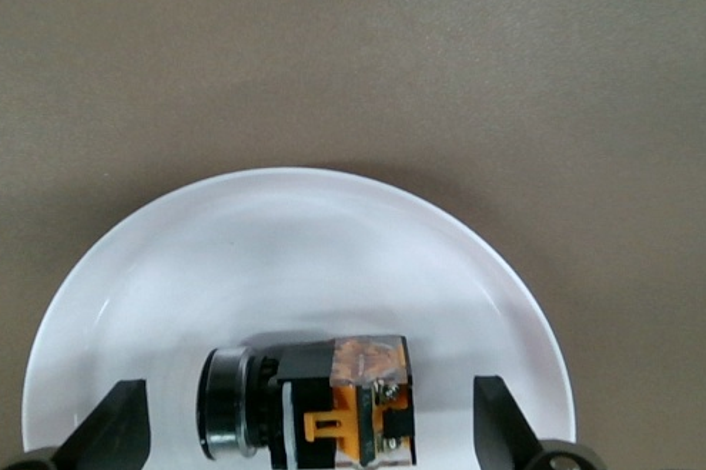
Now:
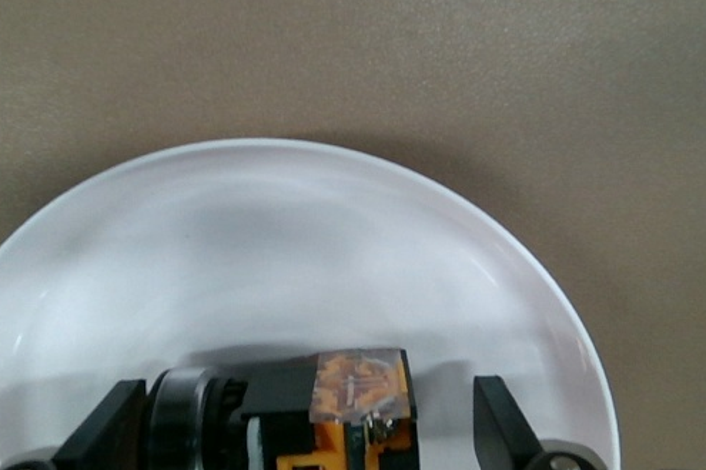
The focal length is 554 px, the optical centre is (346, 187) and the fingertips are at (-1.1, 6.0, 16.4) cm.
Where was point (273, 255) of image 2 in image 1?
[300, 258]
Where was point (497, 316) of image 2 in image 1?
[479, 311]
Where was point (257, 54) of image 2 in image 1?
[289, 99]
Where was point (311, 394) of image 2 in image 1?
[331, 366]
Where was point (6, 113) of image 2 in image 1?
[90, 143]
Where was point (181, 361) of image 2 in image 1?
[226, 341]
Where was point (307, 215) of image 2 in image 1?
[327, 227]
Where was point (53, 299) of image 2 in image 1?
[124, 293]
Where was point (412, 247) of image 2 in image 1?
[412, 253]
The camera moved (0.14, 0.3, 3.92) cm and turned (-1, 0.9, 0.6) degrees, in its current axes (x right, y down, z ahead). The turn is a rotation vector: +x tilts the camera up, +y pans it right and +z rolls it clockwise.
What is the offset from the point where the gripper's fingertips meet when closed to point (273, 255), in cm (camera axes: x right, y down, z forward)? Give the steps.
Same point in image 1: (300, 258)
Lens distortion: small
Corrected for the turn = (300, 258) rotated by (1, -0.9, -0.6) degrees = (292, 249)
Shift in x = 292 - 273 = 19 px
Pixels from centre = 292 - 346 = -54 px
Depth = (focal length * move right - pixels from centre * move ahead) / shift = (554 * 0.14 - (-54) * 3.92) / 19 = (77.56 - (-211.68)) / 19 = 289.24 / 19 = 15.2 cm
Right of the camera = (x - centre x) * depth / focal length = (273 - 346) * 15.2 / 554 = -2.0 cm
Down from the camera = (y - centre y) * depth / focal length = (255 - 187) * 15.2 / 554 = 1.9 cm
Offset = (right, down, depth) - fingertips = (-2.0, 1.9, 15.2) - (-1.1, 6.0, 16.4) = (-0.9, -4.1, -1.2) cm
If I closed now, would that point be between the fingertips? no
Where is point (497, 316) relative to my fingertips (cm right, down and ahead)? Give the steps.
Same point in image 1: (479, 311)
Lens distortion: small
Corrected for the turn = (479, 311) rotated by (1, -0.9, -0.6) degrees = (471, 299)
Shift in x = 471 - 497 = -26 px
Pixels from centre = 471 - 346 = 125 px
Depth = (focal length * move right - pixels from centre * move ahead) / shift = (554 * 0.14 - 125 * 3.92) / (-26) = (77.56 - 490) / (-26) = -412.44 / (-26) = 15.9 cm
Right of the camera = (x - centre x) * depth / focal length = (497 - 346) * 15.9 / 554 = 4.3 cm
Down from the camera = (y - centre y) * depth / focal length = (316 - 187) * 15.9 / 554 = 3.7 cm
Offset = (right, down, depth) - fingertips = (4.3, 3.7, 15.9) - (-1.1, 6.0, 16.4) = (5.4, -2.3, -0.5) cm
If I closed now, would that point be between the fingertips? no
